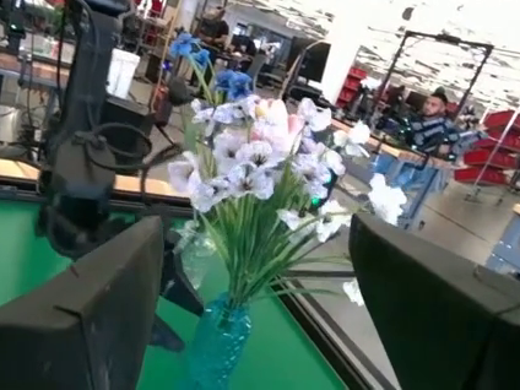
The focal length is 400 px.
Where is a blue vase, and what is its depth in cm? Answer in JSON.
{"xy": [215, 351], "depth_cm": 42.1}
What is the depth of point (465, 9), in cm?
423.9
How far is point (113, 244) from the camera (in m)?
0.084
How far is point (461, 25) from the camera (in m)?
4.307
